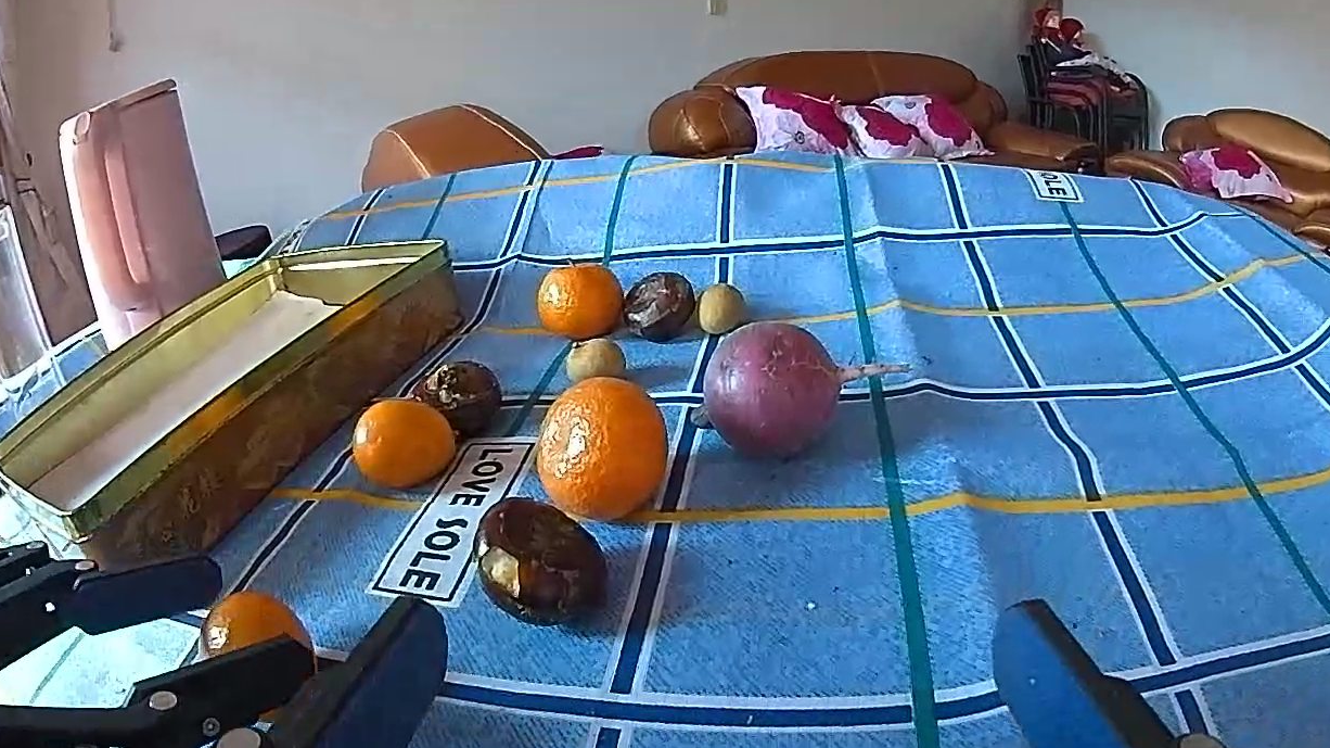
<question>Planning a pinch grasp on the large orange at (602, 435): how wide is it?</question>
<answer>Around 4.4 centimeters, I'd say.</answer>
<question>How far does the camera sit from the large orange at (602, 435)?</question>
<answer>I'd estimate 20.9 centimeters.</answer>
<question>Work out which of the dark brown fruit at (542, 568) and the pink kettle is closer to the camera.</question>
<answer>The dark brown fruit is closer to the camera.</answer>
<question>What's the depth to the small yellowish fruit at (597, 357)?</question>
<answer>The depth is 29.7 centimeters.</answer>
